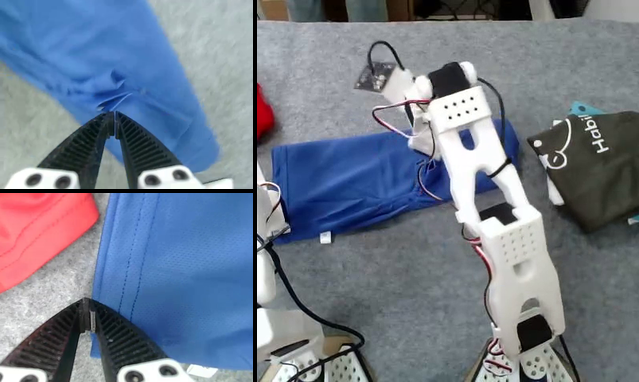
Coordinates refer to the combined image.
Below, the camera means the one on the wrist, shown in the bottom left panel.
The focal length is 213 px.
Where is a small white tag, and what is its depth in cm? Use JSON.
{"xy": [201, 371], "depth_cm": 13.7}
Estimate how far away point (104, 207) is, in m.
0.113
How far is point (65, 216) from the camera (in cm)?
10.2
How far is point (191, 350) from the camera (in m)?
0.122
